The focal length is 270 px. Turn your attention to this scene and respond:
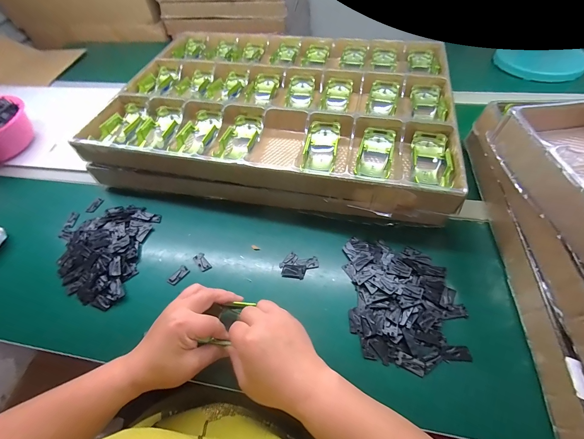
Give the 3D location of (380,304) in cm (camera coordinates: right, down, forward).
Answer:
(12.3, 11.7, 37.4)

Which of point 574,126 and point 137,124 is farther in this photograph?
point 137,124

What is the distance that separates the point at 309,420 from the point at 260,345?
0.085m

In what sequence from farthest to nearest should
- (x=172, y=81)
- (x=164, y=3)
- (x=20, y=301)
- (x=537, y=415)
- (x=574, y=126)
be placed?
(x=164, y=3) > (x=172, y=81) > (x=20, y=301) > (x=574, y=126) > (x=537, y=415)

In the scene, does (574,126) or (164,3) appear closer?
(574,126)

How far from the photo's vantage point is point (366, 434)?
259 millimetres

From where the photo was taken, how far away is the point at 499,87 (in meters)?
0.698

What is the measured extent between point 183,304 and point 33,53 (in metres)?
1.061

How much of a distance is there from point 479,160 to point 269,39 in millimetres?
533

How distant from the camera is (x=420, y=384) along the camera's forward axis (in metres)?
0.332

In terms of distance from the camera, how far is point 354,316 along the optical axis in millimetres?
374

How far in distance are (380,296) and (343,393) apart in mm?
142

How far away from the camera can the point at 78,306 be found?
1.827 ft

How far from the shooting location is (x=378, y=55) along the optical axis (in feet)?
2.041

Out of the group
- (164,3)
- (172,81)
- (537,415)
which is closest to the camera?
(537,415)

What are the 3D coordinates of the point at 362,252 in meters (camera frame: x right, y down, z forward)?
(0.110, 0.052, 0.423)

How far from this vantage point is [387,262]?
407 millimetres

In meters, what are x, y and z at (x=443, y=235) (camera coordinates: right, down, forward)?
(0.294, 0.030, 0.524)

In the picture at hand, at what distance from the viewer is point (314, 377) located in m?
0.282

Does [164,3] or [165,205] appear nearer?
[165,205]

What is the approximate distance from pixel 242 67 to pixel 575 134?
0.592m

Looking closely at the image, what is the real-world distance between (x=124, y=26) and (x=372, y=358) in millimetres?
1648

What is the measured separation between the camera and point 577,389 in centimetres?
27.4
